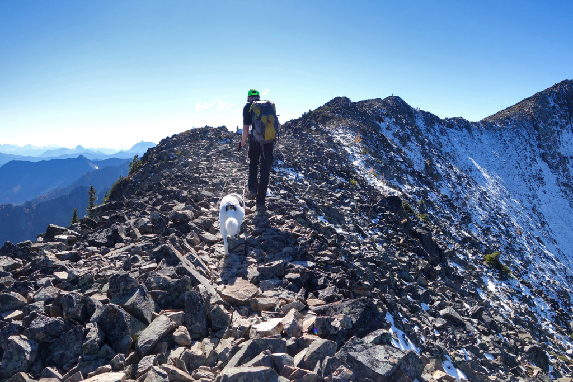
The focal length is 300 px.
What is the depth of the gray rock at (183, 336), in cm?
368.8
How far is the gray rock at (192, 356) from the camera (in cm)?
335.9
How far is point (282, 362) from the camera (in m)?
3.234
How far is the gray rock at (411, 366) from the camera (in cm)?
341.4
